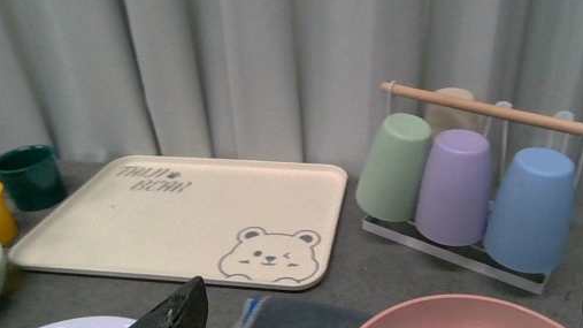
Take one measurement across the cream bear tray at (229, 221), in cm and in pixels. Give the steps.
Physical span ≈ 39.0 cm
Edge pixels: (51, 213), (334, 228)
Span in the image = √((334 - 51)² + (228 - 213)²) = 283 px
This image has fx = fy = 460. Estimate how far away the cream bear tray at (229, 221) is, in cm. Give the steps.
Depth = focal length · physical span / span in the image = 460 · 39.0 / 283 = 63.4 cm
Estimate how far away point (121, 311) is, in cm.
48.2
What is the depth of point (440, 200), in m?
0.465
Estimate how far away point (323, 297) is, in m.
0.496
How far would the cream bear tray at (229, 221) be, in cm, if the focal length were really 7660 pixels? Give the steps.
Depth = focal length · physical span / span in the image = 7660 · 39.0 / 283 = 1055.6 cm
